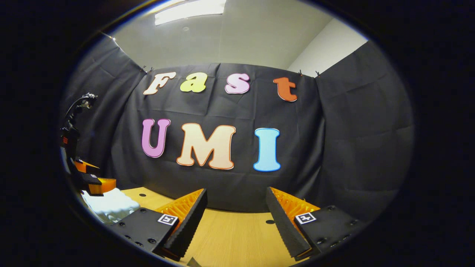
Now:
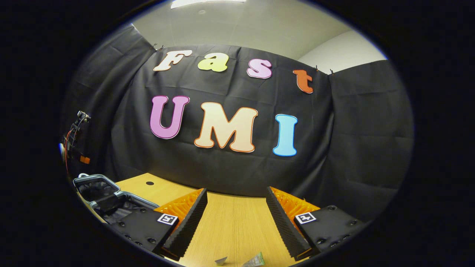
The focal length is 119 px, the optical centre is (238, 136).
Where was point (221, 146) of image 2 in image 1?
[200, 164]
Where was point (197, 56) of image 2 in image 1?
[180, 78]
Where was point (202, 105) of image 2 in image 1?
[183, 126]
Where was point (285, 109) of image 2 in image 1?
[266, 122]
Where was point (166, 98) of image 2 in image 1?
[153, 121]
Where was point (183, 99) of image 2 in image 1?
[165, 122]
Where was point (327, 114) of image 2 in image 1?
[316, 121]
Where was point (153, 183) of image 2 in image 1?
[145, 195]
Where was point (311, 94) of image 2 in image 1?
[294, 101]
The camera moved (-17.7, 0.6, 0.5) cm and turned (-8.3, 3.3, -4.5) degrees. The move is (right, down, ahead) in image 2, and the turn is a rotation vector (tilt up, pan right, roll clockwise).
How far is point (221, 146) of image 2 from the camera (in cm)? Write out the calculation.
In image 1: (200, 164)
Lens distortion: too large to triangulate
Estimated depth ≈ 67.6 cm
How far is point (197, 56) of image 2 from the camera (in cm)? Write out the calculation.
In image 1: (180, 78)
Lens distortion: too large to triangulate
Estimated depth ≈ 72.1 cm
